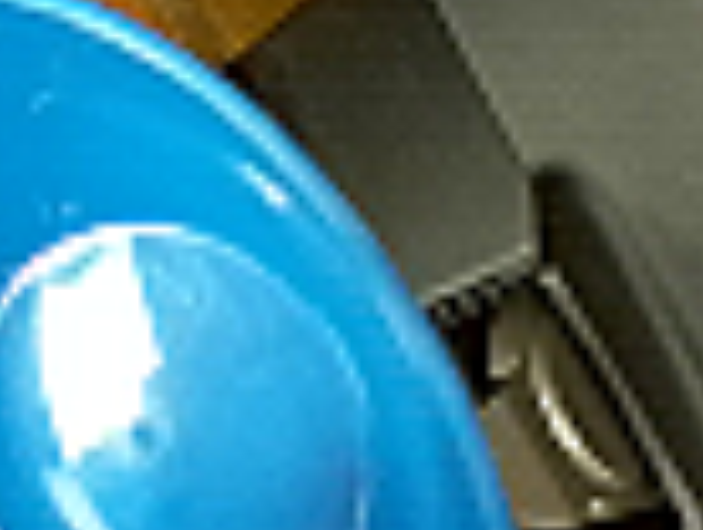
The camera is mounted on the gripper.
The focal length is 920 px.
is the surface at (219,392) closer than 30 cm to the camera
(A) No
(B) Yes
(B) Yes
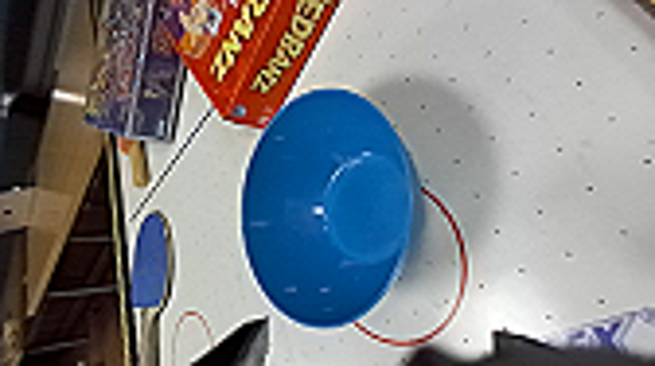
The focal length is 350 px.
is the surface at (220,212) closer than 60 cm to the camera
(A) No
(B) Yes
(B) Yes
